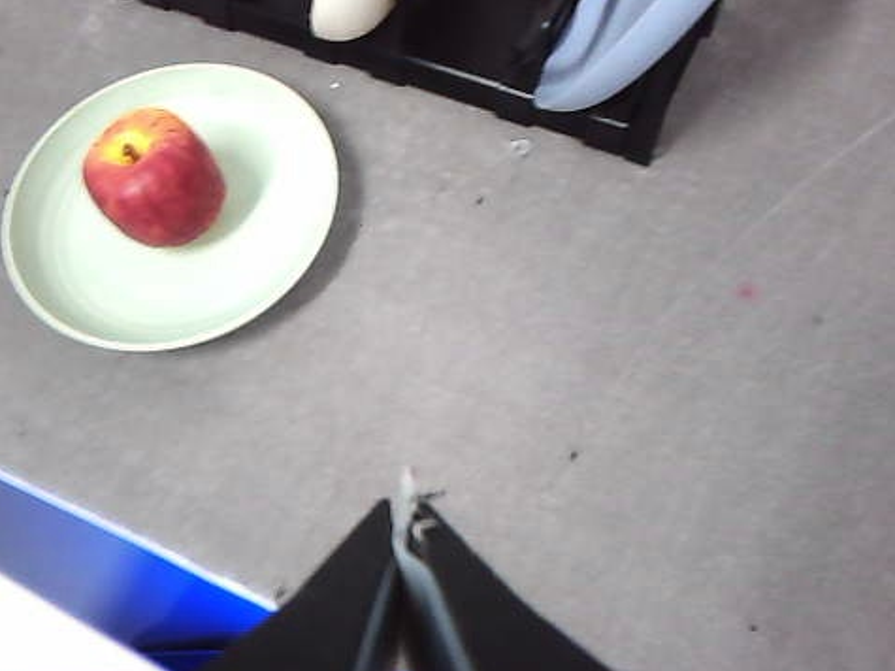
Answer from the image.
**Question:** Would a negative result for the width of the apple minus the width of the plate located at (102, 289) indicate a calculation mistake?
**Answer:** No

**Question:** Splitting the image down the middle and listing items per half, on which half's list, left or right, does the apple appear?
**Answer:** Left

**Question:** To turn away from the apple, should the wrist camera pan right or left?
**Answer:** Right

